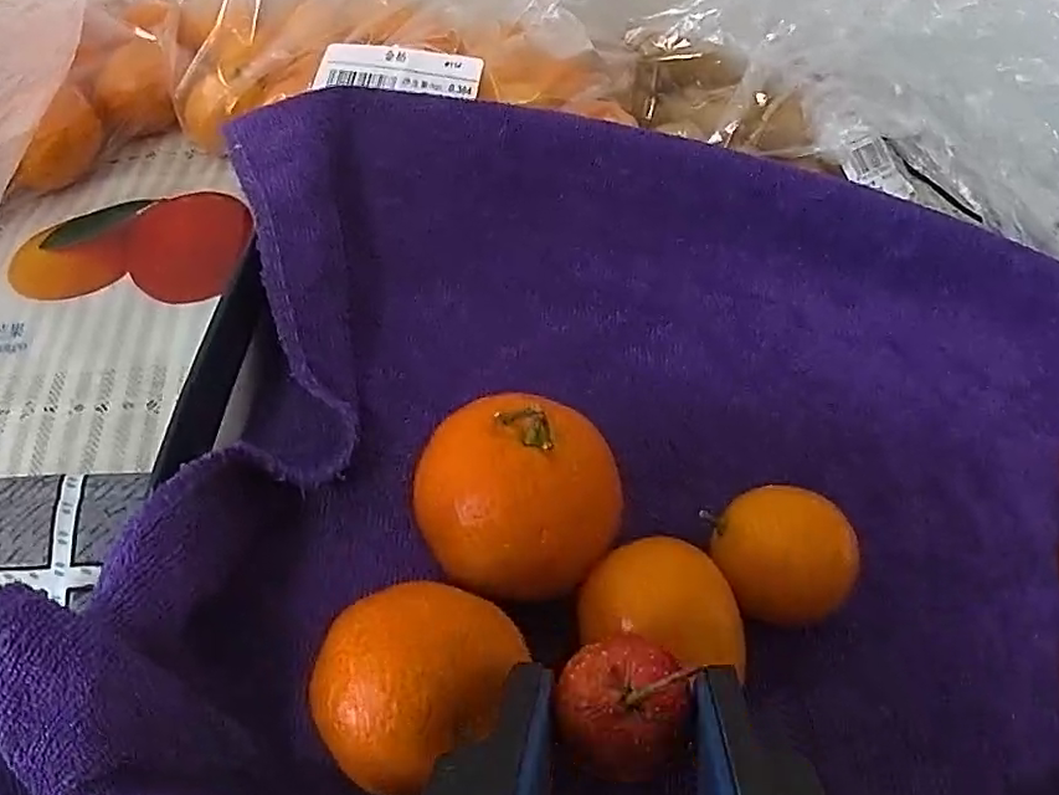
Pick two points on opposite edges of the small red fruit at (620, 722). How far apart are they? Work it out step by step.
Actual size: about 2.3 cm
Edges: (615, 779), (628, 634)
Size in the image = sqrt((628 - 615)^2 + (779 - 634)^2) = 146 px
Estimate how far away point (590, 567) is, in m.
0.151
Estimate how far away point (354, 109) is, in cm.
19.2
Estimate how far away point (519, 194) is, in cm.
21.2
